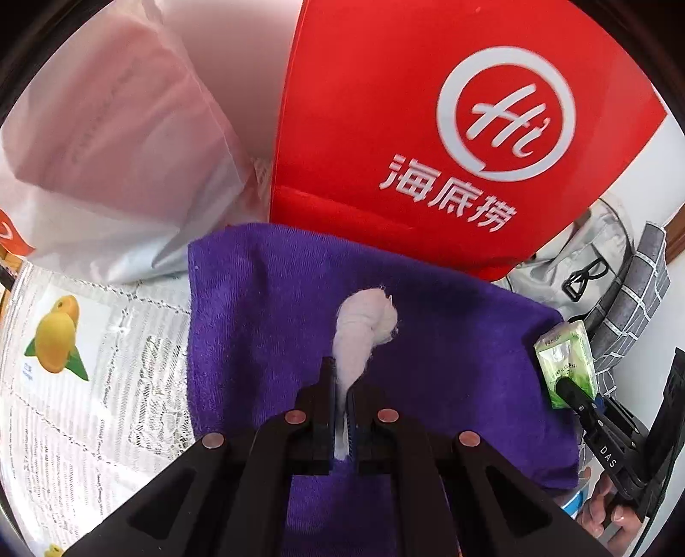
How distant is pixel 130,231 from pixel 524,156, in mm? Tell me briefly.
Straight line: 221 millimetres.

The purple towel located at 266,309 is it farther from camera than pixel 334,86? True or false? Write can't see it for anything that's not in the picture.
true

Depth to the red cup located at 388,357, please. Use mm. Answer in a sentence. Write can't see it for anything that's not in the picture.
can't see it

